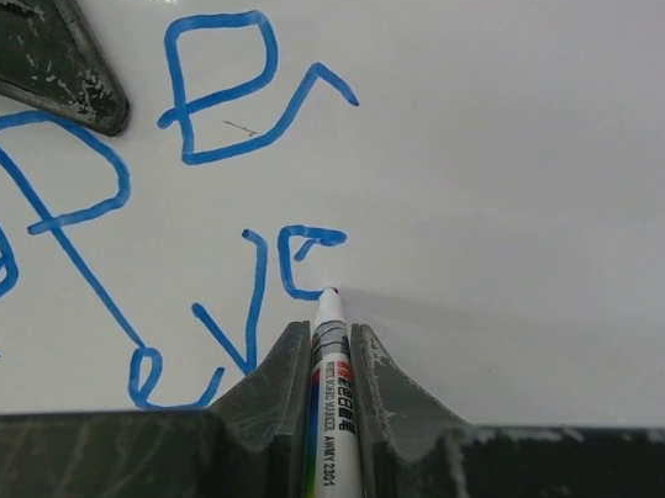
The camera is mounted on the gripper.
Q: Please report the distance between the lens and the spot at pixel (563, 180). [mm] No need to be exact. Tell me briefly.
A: Estimated at 173mm.
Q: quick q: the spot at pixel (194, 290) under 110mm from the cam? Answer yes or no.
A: no
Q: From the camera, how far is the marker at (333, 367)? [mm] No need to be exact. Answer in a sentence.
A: That's 117mm.
